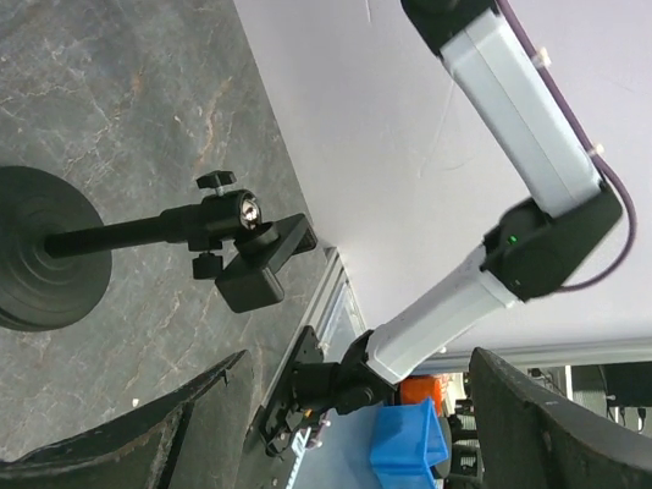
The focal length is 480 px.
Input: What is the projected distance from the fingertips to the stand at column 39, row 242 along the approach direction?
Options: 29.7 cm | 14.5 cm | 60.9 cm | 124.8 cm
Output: 14.5 cm
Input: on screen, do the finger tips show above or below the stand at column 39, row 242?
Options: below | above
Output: below
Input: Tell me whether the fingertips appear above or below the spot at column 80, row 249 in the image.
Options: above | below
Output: below
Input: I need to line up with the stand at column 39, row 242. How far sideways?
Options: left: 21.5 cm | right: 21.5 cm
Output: left: 21.5 cm
